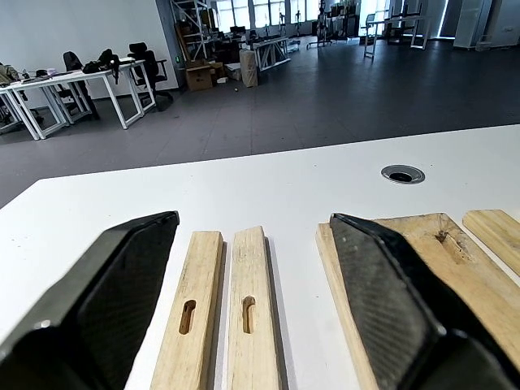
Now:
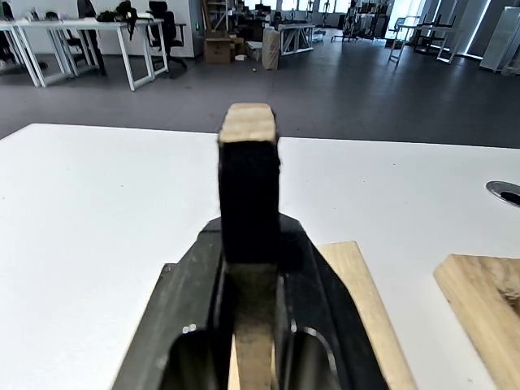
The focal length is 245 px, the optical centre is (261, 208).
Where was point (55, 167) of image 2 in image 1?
[58, 210]
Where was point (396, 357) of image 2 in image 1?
[262, 287]
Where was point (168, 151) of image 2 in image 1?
[142, 184]
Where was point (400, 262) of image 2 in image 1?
[296, 235]
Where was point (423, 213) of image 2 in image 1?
[325, 199]
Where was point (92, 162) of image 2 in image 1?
[85, 202]
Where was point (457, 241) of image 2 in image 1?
hidden
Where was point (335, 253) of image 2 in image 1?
[244, 236]
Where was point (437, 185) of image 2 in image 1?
[343, 176]
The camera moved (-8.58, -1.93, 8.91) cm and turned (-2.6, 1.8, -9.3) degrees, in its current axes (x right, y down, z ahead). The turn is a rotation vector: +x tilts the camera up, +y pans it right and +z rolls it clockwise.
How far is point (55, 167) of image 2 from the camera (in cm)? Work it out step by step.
In image 1: (58, 210)
Lens distortion: small
Corrected for the turn = (58, 210) rotated by (2.6, -1.8, 9.3) degrees = (47, 164)
Shift in x = 47 - 55 = -8 px, too small to triangulate
Depth ~ 29.9 cm
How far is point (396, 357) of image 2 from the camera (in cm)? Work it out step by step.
In image 1: (262, 287)
Lens distortion: small
Corrected for the turn = (262, 287) rotated by (2.6, -1.8, 9.3) degrees = (243, 274)
Shift in x = 243 - 396 = -153 px
Pixels from centre = 243 - 261 = -18 px
Depth = (focal length * move right - pixels from centre * move ahead) / shift = (245 * (-8.58) - (-18) * 8.91) / (-153) = (-2102.1 - (-160.38)) / (-153) = -1941.72 / (-153) = 12.7 cm
